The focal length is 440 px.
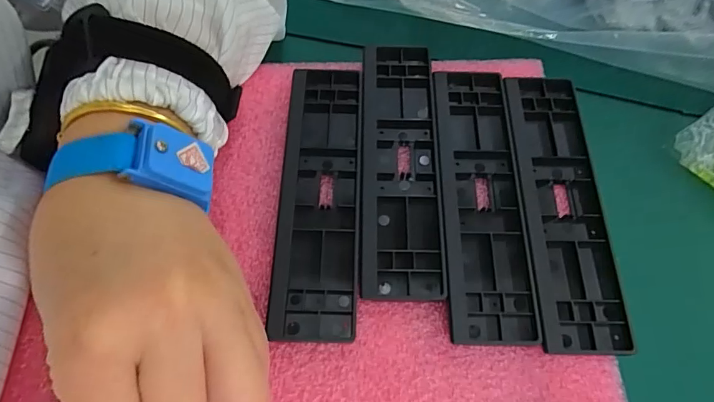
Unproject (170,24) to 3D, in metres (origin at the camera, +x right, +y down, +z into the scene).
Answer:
(-0.089, -0.085, 0.211)

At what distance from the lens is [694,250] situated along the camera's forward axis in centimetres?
25.8

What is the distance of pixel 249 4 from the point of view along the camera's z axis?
0.242m

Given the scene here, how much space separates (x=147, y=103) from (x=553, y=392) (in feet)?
0.738

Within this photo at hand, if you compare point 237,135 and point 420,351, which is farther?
point 237,135

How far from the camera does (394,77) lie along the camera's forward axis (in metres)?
0.271

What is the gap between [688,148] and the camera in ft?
0.903

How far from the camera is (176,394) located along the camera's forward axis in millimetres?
143

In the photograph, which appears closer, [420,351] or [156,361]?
[156,361]

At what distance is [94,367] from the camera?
5.12 inches

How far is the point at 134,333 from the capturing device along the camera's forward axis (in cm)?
13.4

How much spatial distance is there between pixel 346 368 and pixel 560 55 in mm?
256

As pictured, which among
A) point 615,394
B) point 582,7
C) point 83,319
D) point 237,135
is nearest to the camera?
point 83,319

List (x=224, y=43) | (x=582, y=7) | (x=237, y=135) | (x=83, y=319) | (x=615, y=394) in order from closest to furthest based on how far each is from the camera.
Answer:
(x=83, y=319), (x=615, y=394), (x=224, y=43), (x=237, y=135), (x=582, y=7)

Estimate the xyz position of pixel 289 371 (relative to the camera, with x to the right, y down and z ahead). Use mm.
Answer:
(-32, 80, 206)

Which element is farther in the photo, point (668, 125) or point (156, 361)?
point (668, 125)

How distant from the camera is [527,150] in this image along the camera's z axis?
0.249 meters

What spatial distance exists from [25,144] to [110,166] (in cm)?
9.0

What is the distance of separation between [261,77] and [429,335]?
0.599 feet

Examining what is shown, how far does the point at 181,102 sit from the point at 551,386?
8.45 inches

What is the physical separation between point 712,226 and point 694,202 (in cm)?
1.7

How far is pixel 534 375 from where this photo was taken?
0.206 meters

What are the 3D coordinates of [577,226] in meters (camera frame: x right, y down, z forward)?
(0.117, 0.014, 0.234)
